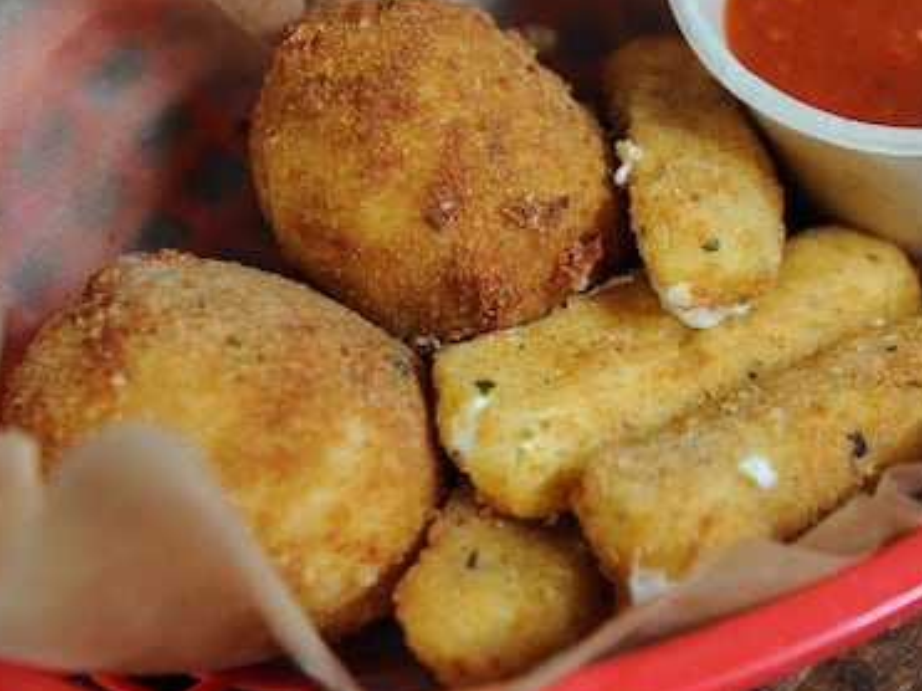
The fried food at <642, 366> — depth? 32.2 centimeters
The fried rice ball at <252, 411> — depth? 30.0 centimeters
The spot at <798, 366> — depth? 32.7 centimeters
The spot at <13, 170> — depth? 33.9 centimeters
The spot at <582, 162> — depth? 33.6 centimeters
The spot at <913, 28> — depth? 35.1 centimeters
